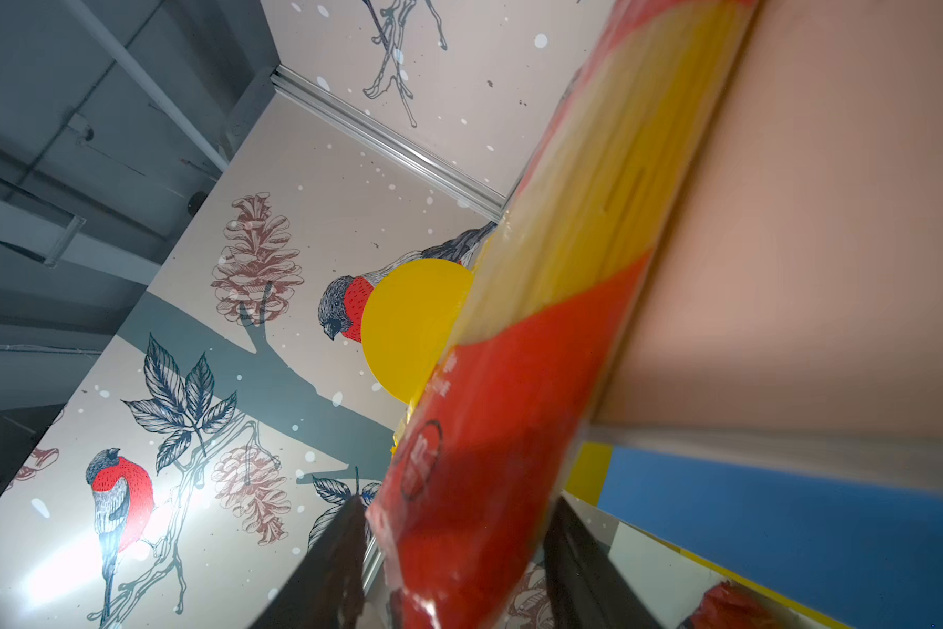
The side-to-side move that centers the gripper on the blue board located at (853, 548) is 0.261 metres right.
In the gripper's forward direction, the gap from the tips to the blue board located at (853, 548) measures 0.082 metres.
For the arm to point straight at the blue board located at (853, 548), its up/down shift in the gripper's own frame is 0.146 metres down.
